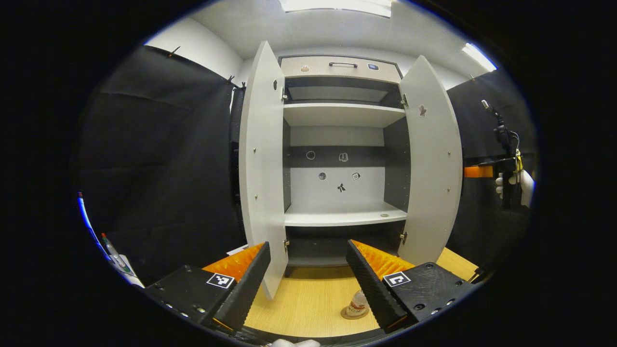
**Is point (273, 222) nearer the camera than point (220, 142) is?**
yes

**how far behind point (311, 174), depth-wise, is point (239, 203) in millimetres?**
380 mm

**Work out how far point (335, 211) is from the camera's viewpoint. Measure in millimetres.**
614 mm

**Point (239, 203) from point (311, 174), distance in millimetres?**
725 mm

